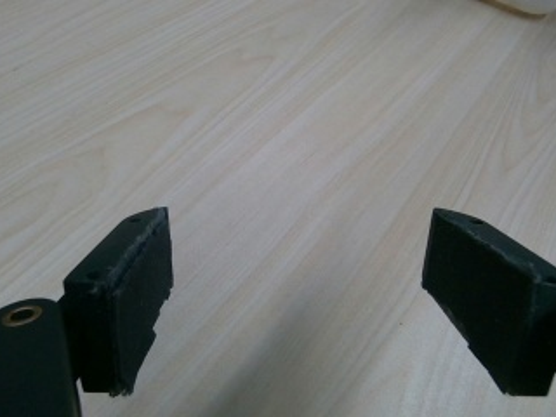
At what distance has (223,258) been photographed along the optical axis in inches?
7.04

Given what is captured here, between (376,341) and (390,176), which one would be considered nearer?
(376,341)

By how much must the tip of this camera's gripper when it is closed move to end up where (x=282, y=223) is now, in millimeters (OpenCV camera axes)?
(-4, 0, 79)

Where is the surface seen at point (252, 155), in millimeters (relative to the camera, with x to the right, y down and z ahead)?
(-14, -30, 215)

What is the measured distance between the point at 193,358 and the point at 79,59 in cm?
20.8

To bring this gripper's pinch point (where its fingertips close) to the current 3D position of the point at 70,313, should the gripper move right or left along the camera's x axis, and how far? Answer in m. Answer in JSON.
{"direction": "left", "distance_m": 0.044}

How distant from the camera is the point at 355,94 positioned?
0.831 feet

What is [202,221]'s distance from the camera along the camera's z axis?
7.42 inches

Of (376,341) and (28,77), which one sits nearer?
(376,341)

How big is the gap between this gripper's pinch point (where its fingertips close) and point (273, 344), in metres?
0.07

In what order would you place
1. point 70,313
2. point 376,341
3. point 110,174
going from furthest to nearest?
point 110,174 > point 376,341 > point 70,313

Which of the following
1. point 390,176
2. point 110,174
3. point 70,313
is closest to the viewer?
point 70,313

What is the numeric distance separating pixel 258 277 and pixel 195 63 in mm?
159

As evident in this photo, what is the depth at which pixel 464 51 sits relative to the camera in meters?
0.29

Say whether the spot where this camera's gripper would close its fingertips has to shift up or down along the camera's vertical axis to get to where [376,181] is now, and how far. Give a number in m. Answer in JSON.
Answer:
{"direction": "up", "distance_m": 0.023}

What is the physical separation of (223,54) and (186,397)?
0.705 ft

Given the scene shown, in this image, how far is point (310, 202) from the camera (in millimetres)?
202

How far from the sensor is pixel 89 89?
230 millimetres

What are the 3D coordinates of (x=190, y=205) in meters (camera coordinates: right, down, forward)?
(-0.045, -0.001, 0.193)

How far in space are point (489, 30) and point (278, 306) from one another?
0.976 ft

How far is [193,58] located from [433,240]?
0.21 meters

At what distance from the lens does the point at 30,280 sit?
0.16 metres

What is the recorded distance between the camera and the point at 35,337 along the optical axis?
0.194 feet

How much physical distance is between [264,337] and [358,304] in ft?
0.15

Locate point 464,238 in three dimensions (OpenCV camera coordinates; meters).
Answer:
(0.044, 0.007, 0.090)

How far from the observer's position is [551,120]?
0.854 ft

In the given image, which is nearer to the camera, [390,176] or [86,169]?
[86,169]
